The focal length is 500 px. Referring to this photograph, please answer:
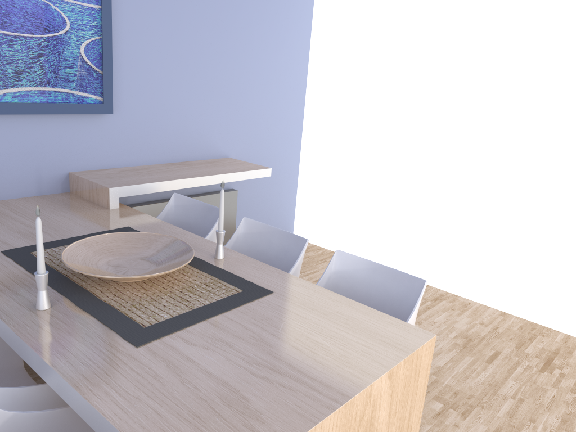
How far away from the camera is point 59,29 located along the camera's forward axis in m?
2.70

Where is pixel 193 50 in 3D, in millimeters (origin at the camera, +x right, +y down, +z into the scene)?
(-657, -1148, 3457)

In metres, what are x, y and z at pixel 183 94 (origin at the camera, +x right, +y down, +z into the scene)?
(-0.73, -0.85, 3.49)

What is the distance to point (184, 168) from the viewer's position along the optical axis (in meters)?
3.40

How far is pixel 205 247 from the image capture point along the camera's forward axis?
7.57 ft

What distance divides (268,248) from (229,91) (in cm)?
172

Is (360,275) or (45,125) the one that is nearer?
(360,275)

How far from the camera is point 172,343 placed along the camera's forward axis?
4.89 feet

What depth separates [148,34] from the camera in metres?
3.17

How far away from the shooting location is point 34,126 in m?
2.79

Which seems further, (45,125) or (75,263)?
(45,125)

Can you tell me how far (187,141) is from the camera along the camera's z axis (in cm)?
361

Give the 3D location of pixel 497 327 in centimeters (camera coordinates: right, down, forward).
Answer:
(141, 75, 335)

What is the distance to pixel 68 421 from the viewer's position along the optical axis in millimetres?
1372

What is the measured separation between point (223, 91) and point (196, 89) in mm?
257

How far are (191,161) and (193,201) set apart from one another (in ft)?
2.73

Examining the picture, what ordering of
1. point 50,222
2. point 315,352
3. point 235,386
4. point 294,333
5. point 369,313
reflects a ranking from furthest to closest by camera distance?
point 50,222, point 369,313, point 294,333, point 315,352, point 235,386

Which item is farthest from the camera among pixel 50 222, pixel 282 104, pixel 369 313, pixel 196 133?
pixel 282 104

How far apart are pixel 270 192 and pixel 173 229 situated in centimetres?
198

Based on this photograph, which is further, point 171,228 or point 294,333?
point 171,228

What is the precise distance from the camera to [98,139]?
3.09 m

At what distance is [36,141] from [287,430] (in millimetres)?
2363

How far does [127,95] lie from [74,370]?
2.23 metres
